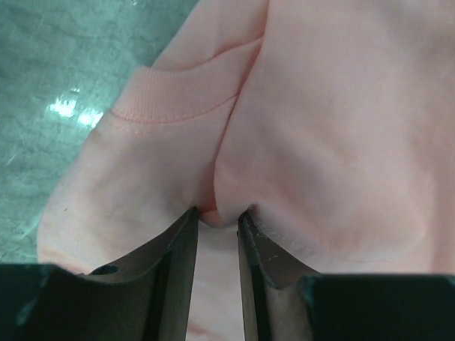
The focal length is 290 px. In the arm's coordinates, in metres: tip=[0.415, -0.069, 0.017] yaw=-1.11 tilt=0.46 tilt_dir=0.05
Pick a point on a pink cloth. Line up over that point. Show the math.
Pink cloth: pixel (314, 114)
Where the gripper would land: (217, 214)
Offset right in the picture ≈ 0.045 m
Offset up in the picture ≈ 0.050 m
Picture right, in the arm's axes = (cos(yaw), sin(yaw)) = (cos(-1.11), sin(-1.11)) = (0.445, -0.896)
Picture up, in the arm's axes = (-sin(yaw), cos(yaw)) = (0.896, 0.445)
Move = offset right · picture right + offset up · picture up = 0.045 · (0.445, -0.896) + 0.050 · (0.896, 0.445) = (0.065, -0.018) m
Target = tip + move = (0.415, -0.069) + (0.065, -0.018) = (0.480, -0.087) m
Length of the move = √(0.065² + (-0.018)²) = 0.067 m
Lined up before moving (within 0.02 m)? 0.067 ≥ 0.02, so no
